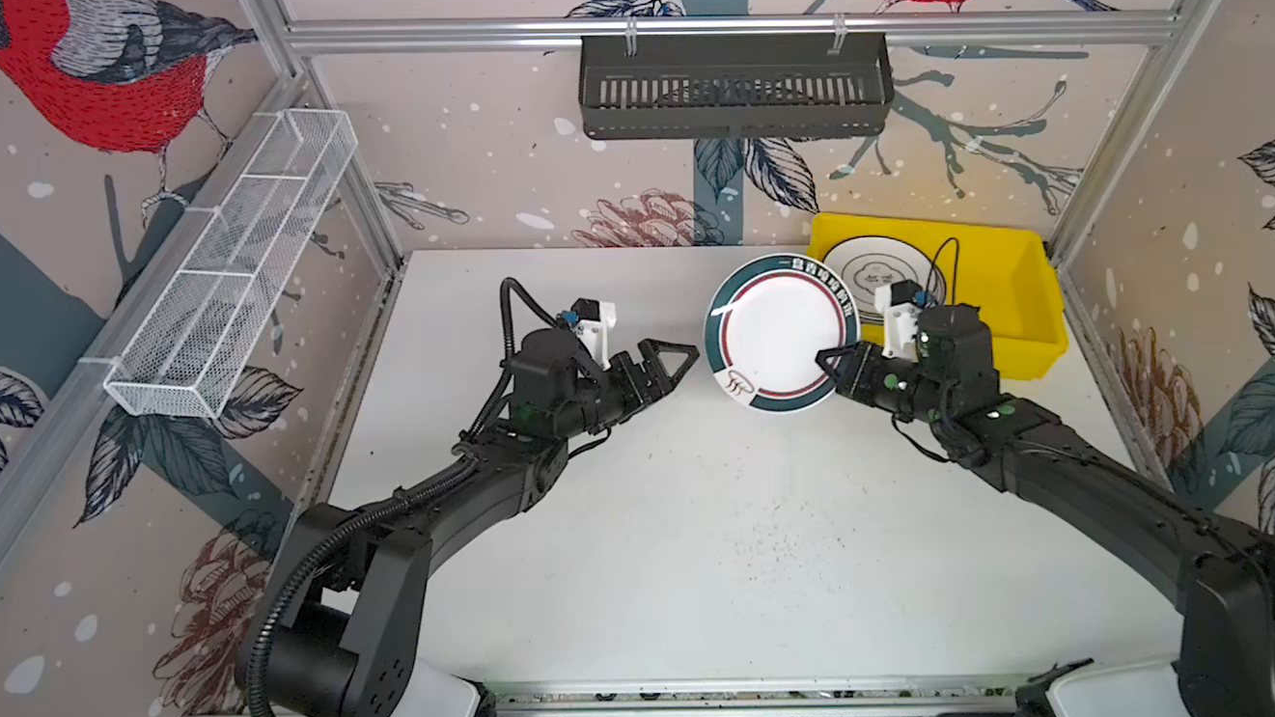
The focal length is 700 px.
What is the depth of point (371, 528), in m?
0.486
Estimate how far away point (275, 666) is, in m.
0.443
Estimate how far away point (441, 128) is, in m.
1.109
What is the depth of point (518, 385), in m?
0.693
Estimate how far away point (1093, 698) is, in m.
0.599
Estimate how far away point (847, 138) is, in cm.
114.5
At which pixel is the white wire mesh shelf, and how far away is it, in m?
(183, 358), 0.712 m
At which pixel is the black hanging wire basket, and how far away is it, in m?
(656, 89), 1.104 m
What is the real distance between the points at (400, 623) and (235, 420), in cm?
56.7
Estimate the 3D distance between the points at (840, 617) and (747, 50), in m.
0.751
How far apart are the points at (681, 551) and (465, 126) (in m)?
0.721
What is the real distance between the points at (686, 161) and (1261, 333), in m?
0.810
